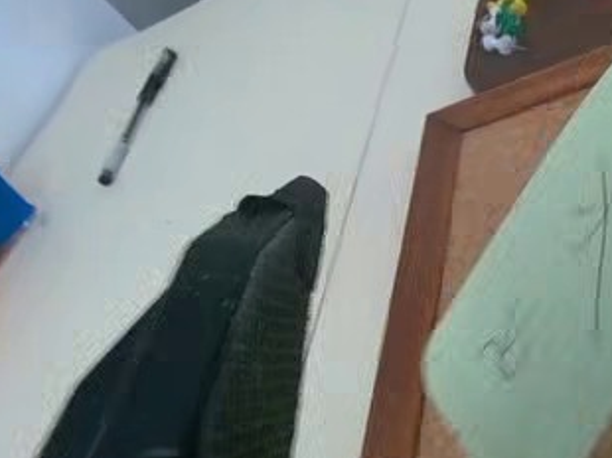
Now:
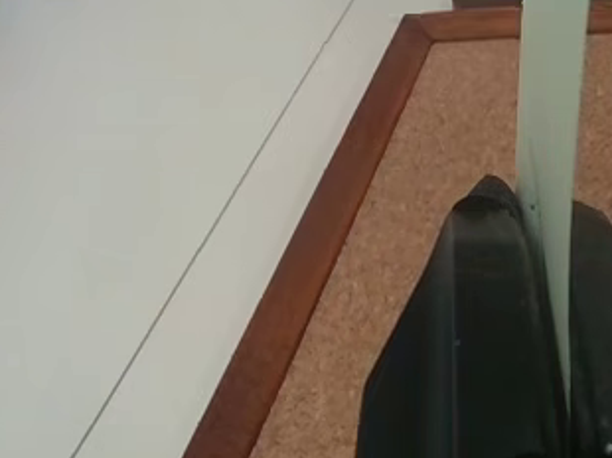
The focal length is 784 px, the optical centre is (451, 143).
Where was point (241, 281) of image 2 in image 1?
[340, 431]
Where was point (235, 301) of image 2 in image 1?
[339, 454]
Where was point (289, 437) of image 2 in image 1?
out of view
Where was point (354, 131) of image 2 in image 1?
[409, 245]
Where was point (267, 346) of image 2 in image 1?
out of view
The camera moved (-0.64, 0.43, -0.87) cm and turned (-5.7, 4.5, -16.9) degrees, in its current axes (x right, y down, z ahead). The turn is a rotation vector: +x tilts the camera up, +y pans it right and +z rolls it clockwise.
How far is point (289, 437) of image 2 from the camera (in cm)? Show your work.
Match in image 1: out of view, so can't triangulate
Depth by eye ≈ 19.3 cm
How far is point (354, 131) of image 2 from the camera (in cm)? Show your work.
Match in image 1: (409, 245)
Lens distortion: small
With the camera's turn undone = (409, 245) rotated by (5.7, -4.5, 16.9) degrees = (332, 142)
Shift in x = 332 - 354 = -22 px
Pixels from centre = 332 - 451 = -119 px
Depth = (focal length × move right - pixels from centre × move ahead) / shift = (784 × (-0.64) - (-119) × (-0.87)) / (-22) = (-501.76 - 103.53) / (-22) = -605.29 / (-22) = 27.5 cm
